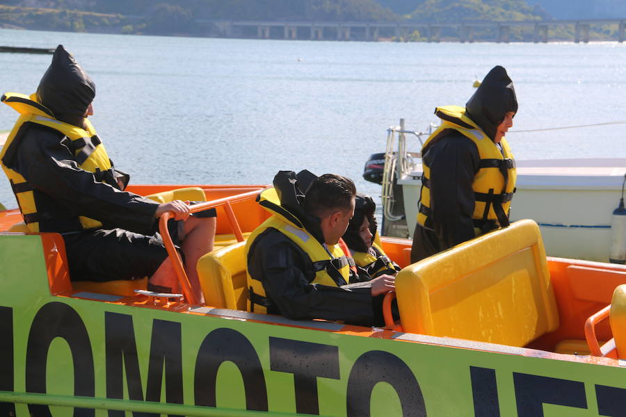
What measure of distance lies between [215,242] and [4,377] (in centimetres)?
298

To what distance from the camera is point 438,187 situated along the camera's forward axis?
22.9 feet

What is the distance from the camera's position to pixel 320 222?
19.1 feet

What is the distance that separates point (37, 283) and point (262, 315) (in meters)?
1.13

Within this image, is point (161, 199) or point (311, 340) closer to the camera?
point (311, 340)

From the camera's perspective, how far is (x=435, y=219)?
23.4 feet

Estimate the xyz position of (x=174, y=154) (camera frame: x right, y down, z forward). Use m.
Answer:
(-3.10, -1.20, 35.37)

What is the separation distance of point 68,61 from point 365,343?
95.2 inches

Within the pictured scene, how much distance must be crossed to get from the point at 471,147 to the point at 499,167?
0.29 meters

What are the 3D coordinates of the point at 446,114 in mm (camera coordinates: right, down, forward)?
(612, -431, 7246)

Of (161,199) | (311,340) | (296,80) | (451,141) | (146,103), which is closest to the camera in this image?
(311,340)

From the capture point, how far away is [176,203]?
664cm

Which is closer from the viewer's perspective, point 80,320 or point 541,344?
point 80,320

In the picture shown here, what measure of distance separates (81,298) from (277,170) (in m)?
25.9

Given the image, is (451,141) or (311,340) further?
(451,141)

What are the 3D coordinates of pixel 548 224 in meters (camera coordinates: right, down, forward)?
(2.43, 0.16, 16.34)

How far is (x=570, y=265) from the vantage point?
7469 millimetres

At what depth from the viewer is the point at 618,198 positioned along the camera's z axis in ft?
51.5

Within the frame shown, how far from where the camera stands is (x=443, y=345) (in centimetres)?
523

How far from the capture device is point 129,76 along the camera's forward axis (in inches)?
2906

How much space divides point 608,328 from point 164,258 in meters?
2.07

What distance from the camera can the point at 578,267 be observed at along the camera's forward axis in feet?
24.1

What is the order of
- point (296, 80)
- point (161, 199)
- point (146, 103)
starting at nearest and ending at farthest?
point (161, 199)
point (146, 103)
point (296, 80)
